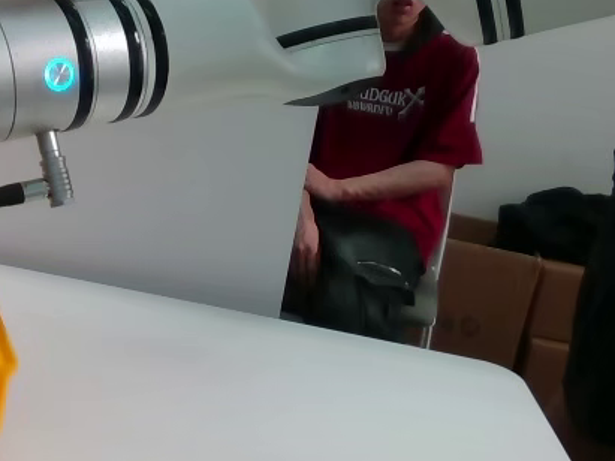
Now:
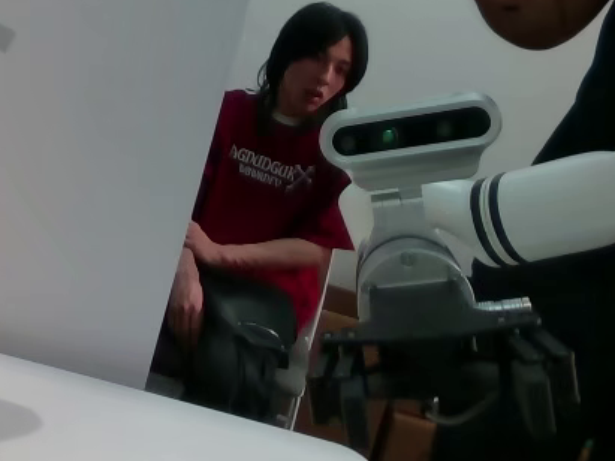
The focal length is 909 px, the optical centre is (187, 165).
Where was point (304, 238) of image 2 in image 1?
[424, 159]
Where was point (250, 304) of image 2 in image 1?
[372, 236]
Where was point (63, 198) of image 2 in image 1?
[181, 133]
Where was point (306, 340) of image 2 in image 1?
[433, 270]
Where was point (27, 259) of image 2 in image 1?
[151, 197]
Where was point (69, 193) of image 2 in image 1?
[187, 128]
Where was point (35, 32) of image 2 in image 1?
out of view
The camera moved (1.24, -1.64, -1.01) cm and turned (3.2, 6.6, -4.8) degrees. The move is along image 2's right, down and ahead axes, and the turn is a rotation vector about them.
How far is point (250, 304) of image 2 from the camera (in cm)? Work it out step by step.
Same point in image 1: (372, 236)
Lens distortion: small
With the camera's turn undone = (372, 236) rotated by (-3.2, -6.6, 4.8) degrees = (257, 297)
Disparity in x = 257 - 250 = 7 px, too small to triangulate
Depth ≈ 202.4 cm
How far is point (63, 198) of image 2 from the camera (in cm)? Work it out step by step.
Same point in image 1: (181, 133)
Lens distortion: small
With the camera's turn undone = (181, 133) rotated by (-3.2, -6.6, 4.8) degrees = (76, 179)
Disparity in y = 179 - 198 = -19 px
Pixels from centre = 179 - 165 = 14 px
Depth = (focal length * move down - pixels from centre * move ahead) / disparity = (909 * (-1.64) - 14 * (-1.01)) / (-19) = (-1490.76 - (-14.14)) / (-19) = -1476.62 / (-19) = 77.7 cm
